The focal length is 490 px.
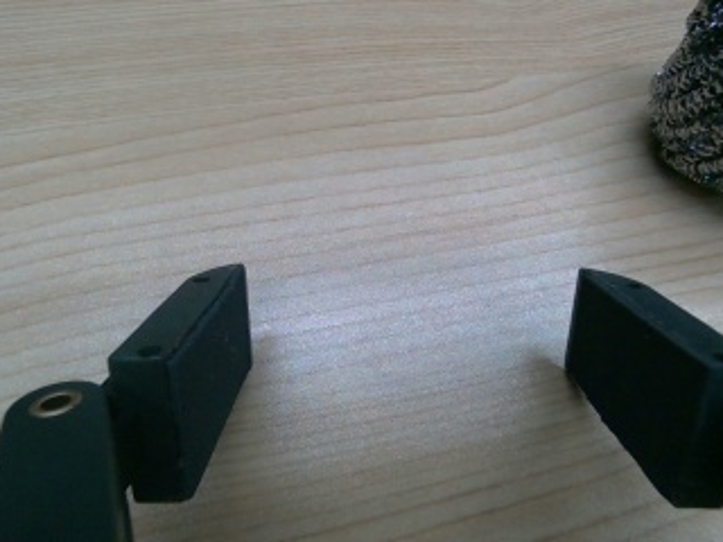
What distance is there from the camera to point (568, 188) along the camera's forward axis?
0.134 metres

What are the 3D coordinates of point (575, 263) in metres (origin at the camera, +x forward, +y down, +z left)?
(0.123, -0.002, -0.054)

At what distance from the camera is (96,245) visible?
0.122m

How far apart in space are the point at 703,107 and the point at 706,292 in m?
0.045

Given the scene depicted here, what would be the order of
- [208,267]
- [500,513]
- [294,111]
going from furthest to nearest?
[294,111] > [208,267] > [500,513]

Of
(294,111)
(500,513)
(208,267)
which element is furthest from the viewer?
(294,111)

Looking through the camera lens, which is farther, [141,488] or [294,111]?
[294,111]

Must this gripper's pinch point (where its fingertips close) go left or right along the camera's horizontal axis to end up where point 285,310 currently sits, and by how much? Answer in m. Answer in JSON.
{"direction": "left", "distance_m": 0.028}

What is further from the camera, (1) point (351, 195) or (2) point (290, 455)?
(1) point (351, 195)

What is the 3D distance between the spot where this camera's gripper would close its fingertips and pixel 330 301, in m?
0.018

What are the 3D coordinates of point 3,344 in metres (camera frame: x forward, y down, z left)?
(0.109, 0.016, 0.080)

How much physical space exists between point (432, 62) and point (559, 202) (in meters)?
0.063

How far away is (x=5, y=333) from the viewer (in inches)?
4.33

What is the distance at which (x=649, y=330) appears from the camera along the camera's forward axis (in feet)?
0.236

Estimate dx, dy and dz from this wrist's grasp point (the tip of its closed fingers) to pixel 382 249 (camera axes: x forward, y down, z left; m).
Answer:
(0.010, -0.013, 0.005)

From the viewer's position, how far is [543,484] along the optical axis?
9.7 cm

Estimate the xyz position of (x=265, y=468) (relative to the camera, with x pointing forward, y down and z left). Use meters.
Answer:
(0.098, 0.040, 0.019)

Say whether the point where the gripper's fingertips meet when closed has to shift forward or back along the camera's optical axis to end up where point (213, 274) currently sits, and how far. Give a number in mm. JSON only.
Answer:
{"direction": "back", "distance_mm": 27}

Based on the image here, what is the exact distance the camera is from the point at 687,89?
11.9 centimetres

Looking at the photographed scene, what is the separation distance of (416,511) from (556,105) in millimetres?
122

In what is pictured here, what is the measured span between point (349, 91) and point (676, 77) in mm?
88

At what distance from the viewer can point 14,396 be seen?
103mm

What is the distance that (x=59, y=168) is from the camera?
0.436ft

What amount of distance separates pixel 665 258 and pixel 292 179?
0.325 ft

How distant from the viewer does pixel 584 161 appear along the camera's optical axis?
139 mm

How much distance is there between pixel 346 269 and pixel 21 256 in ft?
0.261

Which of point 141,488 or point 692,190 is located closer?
point 141,488
